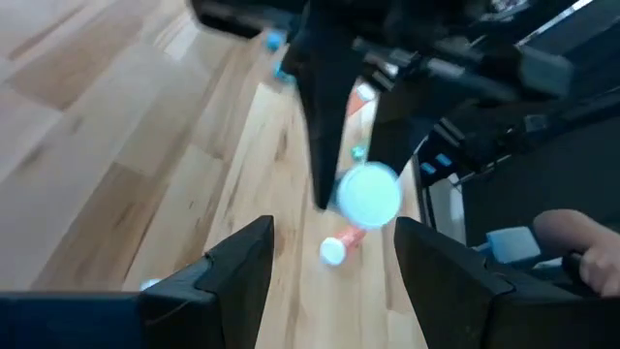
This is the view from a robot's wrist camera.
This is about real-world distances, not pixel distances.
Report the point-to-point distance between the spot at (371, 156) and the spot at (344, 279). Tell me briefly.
Straight line: 0.191 metres.

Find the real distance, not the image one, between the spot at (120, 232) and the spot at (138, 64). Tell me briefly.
Somewhere around 0.163 metres.

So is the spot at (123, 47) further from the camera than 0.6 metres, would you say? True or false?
false

